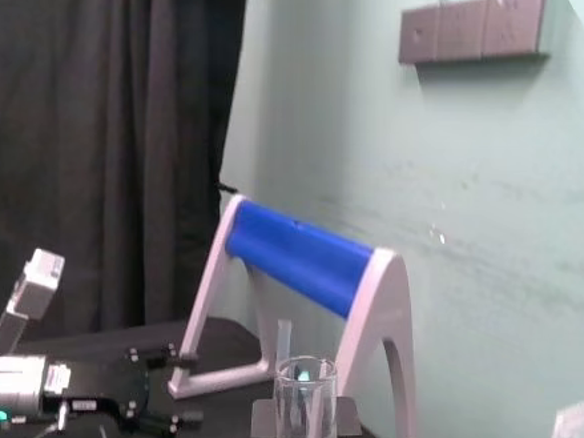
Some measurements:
<question>Guess how far the spot at pixel (289,97) is from the lens.
[A] 3.77 metres [B] 2.19 metres [C] 1.27 metres [D] 0.74 metres</question>
<answer>C</answer>
<question>Along the viewing direction, how far away is the spot at pixel (97,324)?
[A] 2.49 metres [B] 1.74 metres [C] 1.21 metres [D] 3.58 metres</question>
<answer>C</answer>
<question>I'd like to know the distance between the spot at pixel (289,97) and the spot at pixel (508,61).
[A] 0.59 metres [B] 1.27 metres</question>
<answer>A</answer>
<question>Which one is more distant from the lens: the spot at pixel (508,61) or the spot at pixel (276,115)?
[A] the spot at pixel (508,61) [B] the spot at pixel (276,115)</question>
<answer>B</answer>
<question>When you look at this photo, can you tell me which of the two, the spot at pixel (357,183) or the spot at pixel (27,357), is positioned farther away from the camera that took it?
[A] the spot at pixel (357,183) [B] the spot at pixel (27,357)</question>
<answer>A</answer>
<question>distance from camera to the spot at pixel (246,71)?
[A] 0.81 metres [B] 1.44 metres</question>
<answer>B</answer>
